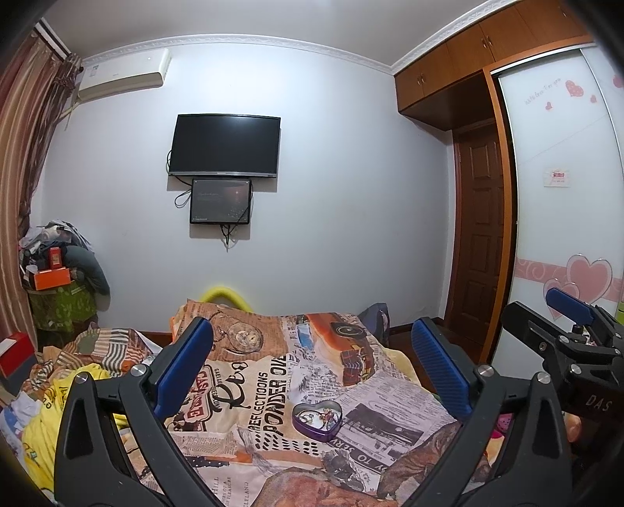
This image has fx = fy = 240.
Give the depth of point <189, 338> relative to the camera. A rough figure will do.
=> about 0.09 m
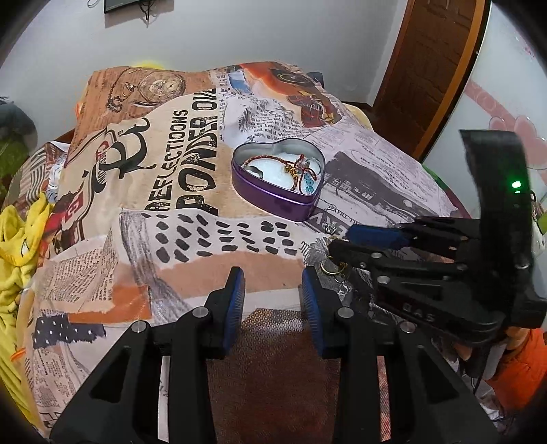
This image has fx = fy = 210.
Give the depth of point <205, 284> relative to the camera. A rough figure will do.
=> about 0.12 m
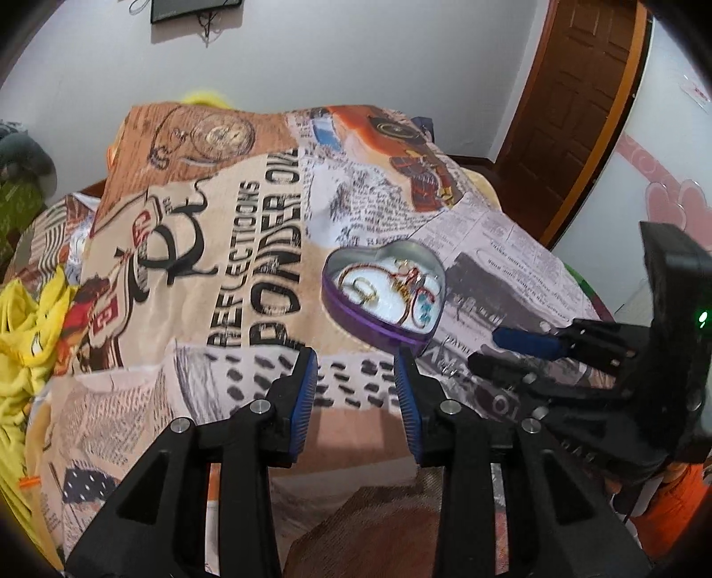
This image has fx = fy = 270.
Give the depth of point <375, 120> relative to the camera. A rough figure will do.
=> about 0.61 m
